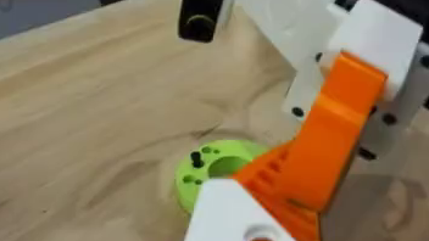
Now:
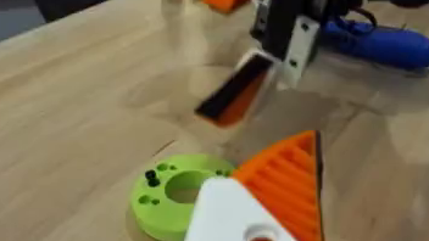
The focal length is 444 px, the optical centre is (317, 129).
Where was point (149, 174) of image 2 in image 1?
[194, 155]
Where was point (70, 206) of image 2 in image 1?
[118, 178]
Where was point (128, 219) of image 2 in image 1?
[171, 196]
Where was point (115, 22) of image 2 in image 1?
[169, 8]
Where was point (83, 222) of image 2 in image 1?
[130, 194]
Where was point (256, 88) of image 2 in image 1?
hidden
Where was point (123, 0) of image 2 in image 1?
out of view
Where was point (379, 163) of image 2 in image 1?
[418, 165]
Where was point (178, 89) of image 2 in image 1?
[225, 76]
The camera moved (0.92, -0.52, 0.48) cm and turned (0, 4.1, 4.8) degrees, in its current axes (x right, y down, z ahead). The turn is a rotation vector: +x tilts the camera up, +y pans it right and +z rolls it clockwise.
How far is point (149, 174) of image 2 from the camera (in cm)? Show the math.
In image 1: (194, 155)
Lens distortion: small
With the camera's turn undone = (194, 155) rotated by (0, -4.1, -4.8) degrees = (162, 167)
Parallax in x = 162 − 149 = 13 px
Pixels from centre = 162 − 317 = -155 px
Depth = (focal length × move right − pixels from centre × move ahead) ÷ parallax = (444 × 0.92 − (-155) × 0.48) ÷ 13 = (408.48 − (-74.4)) ÷ 13 = 482.88 ÷ 13 = 37.1 cm
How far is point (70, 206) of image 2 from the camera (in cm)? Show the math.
In image 1: (118, 178)
Lens distortion: small
With the camera's turn undone = (118, 178) rotated by (0, -4.1, -4.8) degrees = (84, 198)
Parallax in x = 84 − 70 = 14 px
Pixels from centre = 84 − 317 = -233 px
Depth = (focal length × move right − pixels from centre × move ahead) ÷ parallax = (444 × 0.92 − (-233) × 0.48) ÷ 14 = (408.48 − (-111.84)) ÷ 14 = 520.32 ÷ 14 = 37.2 cm
